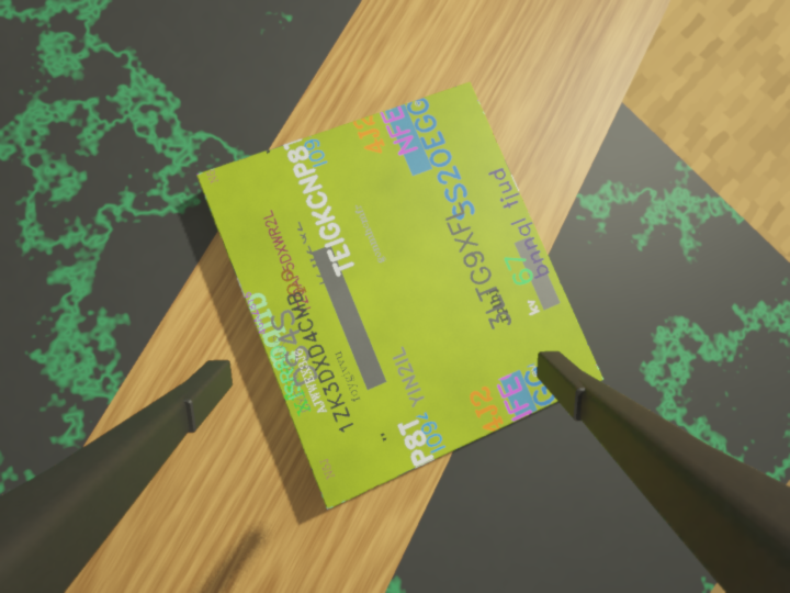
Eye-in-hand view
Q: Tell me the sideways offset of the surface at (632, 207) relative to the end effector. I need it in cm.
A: 18.6 centimeters right
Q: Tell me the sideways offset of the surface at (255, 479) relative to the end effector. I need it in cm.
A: 8.2 centimeters left
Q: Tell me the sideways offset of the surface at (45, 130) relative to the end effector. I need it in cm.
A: 22.3 centimeters left
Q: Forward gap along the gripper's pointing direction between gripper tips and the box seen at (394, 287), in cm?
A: 12.1 centimeters
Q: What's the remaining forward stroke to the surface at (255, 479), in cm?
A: 9.6 centimeters
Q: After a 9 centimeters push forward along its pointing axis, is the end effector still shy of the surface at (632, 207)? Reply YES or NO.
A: YES
